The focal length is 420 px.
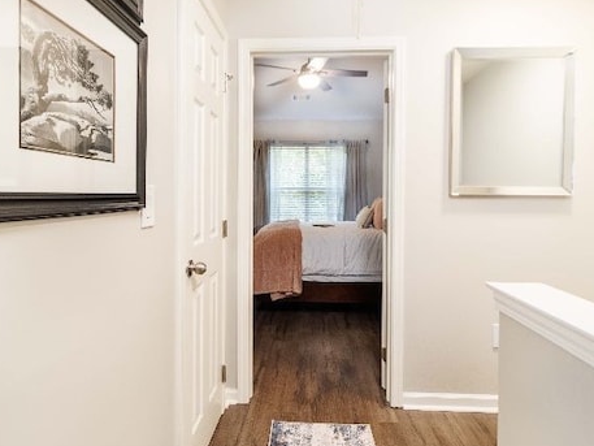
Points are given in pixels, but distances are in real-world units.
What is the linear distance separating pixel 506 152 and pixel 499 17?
754 mm

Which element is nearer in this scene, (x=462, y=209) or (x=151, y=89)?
(x=151, y=89)

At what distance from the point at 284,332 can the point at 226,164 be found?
6.25 ft

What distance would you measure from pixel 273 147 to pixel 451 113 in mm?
5410

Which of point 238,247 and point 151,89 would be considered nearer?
point 151,89

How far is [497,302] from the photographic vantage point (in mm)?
1435

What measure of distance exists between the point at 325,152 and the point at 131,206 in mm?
6656

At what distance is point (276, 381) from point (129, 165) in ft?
6.58

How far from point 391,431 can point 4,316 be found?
6.56 feet

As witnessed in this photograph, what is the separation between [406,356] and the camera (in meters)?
2.46

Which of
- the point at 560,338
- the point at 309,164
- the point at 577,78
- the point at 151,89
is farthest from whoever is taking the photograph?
the point at 309,164

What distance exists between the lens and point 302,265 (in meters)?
4.28

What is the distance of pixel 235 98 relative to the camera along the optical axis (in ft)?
7.90

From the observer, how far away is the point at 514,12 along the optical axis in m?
2.37

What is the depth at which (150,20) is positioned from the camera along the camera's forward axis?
131 centimetres

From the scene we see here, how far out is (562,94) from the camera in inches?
93.1

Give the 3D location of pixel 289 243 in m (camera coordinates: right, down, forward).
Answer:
(-0.08, 0.21, 4.21)

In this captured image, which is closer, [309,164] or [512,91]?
[512,91]

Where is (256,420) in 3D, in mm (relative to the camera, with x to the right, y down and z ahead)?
(-218, 1062, 2267)

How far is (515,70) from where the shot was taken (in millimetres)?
2370

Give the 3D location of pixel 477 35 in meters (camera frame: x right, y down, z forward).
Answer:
(1.01, -1.05, 2.38)

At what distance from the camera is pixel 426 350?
2.45 m

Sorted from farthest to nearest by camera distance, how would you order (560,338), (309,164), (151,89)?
(309,164), (151,89), (560,338)
